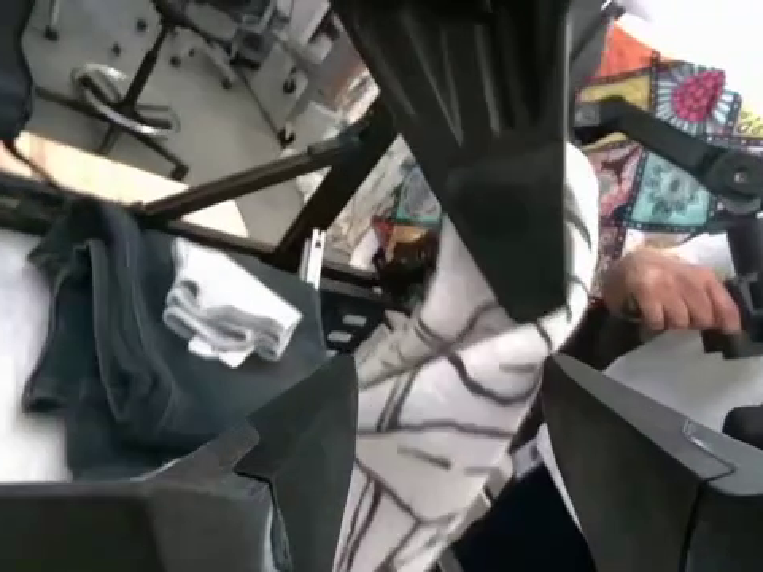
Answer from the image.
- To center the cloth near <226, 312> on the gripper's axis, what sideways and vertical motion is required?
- Left 17.0 cm, then down 12.1 cm
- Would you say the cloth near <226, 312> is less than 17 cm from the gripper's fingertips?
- Nope
